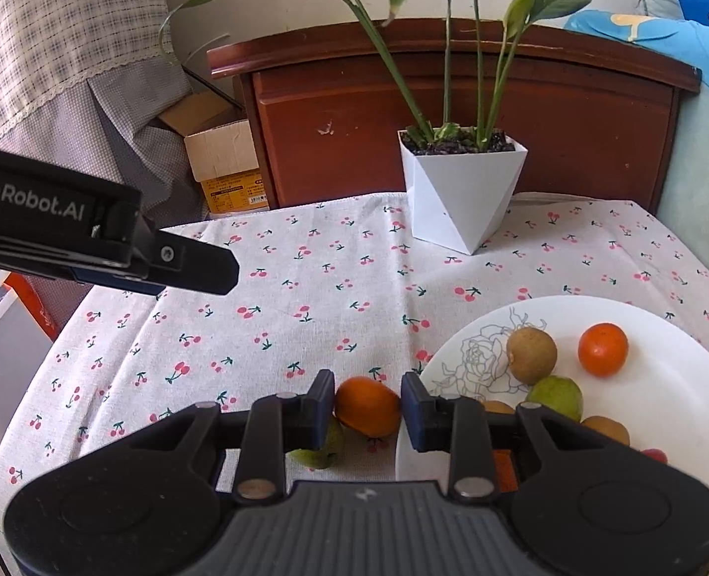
how far away is the white plate at pixel (668, 406) from the camera in this shot
Use a full sentence.
Judging by eye, the white plate at pixel (668, 406) is 141 mm from the camera.
In terms of distance from the camera, does the green fruit at pixel (556, 396) exceed the white faceted plant pot at pixel (462, 193)? Reply YES or NO.
NO
So how far is the white plate at pixel (668, 406) from the brown fruit at pixel (531, 354)? Use a full sentence.
Measured point to point, the white plate at pixel (668, 406) and the brown fruit at pixel (531, 354) are 95 mm apart.
What is the Euclidean distance between the orange at pixel (367, 406) and the white faceted plant pot at pixel (462, 193)? Use a full sentence.
The orange at pixel (367, 406) and the white faceted plant pot at pixel (462, 193) sit about 179 mm from each other.
Depth of the orange at pixel (367, 406) from the viewer? Use a full sentence.
From the viewpoint of this photo, the orange at pixel (367, 406) is 129 mm away.
What's the straight distance from the green fruit at pixel (556, 396) over to the point at (436, 476)? Use a full sentence.
The green fruit at pixel (556, 396) and the point at (436, 476) sit about 62 mm from each other.
Which would the camera see as farther away: the point at (113, 426) or the point at (605, 62)? Use a full sentence.
Of the pair the point at (113, 426) and the point at (605, 62), the one farther out is the point at (605, 62).
